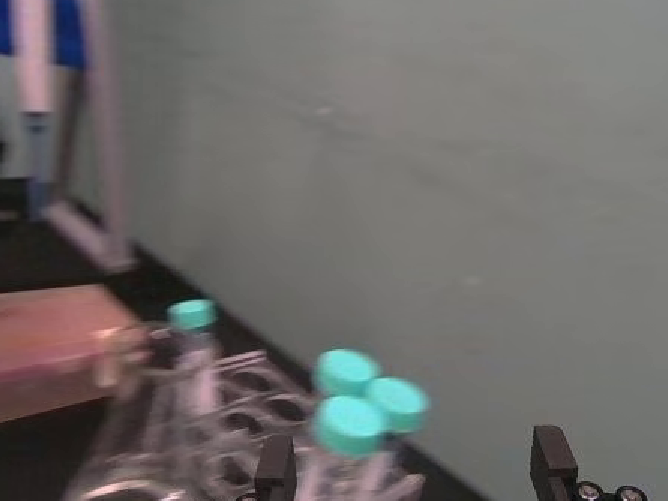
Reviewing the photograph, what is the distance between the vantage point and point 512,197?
67.4 centimetres

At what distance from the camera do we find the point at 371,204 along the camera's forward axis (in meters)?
0.801

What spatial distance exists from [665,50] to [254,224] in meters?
0.611

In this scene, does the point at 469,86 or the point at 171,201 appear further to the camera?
the point at 171,201

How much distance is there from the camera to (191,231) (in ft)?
3.367

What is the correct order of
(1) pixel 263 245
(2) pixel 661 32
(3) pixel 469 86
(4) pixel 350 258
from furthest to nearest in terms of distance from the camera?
(1) pixel 263 245 > (4) pixel 350 258 > (3) pixel 469 86 > (2) pixel 661 32

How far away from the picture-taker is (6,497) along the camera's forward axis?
0.432 metres

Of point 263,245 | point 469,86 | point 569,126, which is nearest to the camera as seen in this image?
point 569,126

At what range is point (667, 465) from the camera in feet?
1.946

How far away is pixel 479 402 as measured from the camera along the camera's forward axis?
2.387ft

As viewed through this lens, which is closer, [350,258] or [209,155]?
[350,258]

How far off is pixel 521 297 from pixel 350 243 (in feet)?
0.837

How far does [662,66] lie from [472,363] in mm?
399

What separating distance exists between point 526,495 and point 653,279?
31.0 cm

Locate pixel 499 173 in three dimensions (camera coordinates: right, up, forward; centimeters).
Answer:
(19.5, 9.1, 68.2)

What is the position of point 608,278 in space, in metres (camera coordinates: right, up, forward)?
(0.297, -0.030, 0.613)

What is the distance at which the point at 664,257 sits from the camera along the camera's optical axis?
0.574 m

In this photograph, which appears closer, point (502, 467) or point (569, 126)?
point (569, 126)

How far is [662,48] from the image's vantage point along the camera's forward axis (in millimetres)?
561

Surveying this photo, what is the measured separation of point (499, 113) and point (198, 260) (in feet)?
1.869

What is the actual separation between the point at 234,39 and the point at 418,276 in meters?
0.479

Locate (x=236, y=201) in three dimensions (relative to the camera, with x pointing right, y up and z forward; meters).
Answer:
(-0.153, 0.078, 0.957)

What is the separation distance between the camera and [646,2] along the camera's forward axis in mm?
567
